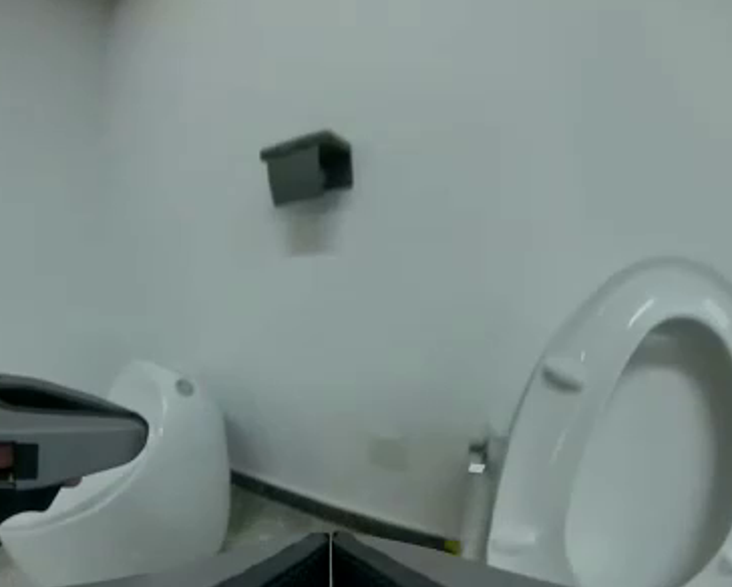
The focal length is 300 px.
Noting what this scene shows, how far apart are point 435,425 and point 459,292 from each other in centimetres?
30.7

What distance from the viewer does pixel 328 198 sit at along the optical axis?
2.346 feet

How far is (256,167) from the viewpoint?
78.4 centimetres

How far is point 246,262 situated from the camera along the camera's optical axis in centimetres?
82.2

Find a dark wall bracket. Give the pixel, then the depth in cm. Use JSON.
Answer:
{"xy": [308, 169], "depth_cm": 61.9}

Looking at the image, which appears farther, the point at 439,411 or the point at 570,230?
the point at 439,411

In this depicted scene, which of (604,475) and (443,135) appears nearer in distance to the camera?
(604,475)

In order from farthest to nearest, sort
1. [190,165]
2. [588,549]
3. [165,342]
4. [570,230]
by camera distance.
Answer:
[165,342], [190,165], [570,230], [588,549]

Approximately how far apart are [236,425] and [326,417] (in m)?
0.39

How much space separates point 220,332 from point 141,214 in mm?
593

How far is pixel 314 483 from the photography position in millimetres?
814

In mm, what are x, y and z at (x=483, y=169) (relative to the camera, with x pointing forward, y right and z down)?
(589, 225, -244)

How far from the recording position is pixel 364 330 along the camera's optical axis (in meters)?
0.71

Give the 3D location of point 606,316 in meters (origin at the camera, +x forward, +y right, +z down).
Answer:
(0.264, 0.234, 0.009)

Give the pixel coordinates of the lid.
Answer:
[676, 451]

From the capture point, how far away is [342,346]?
73.1 centimetres

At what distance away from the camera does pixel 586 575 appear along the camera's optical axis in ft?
0.66

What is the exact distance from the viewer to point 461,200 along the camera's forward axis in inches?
23.99

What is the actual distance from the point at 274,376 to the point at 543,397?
72.1cm
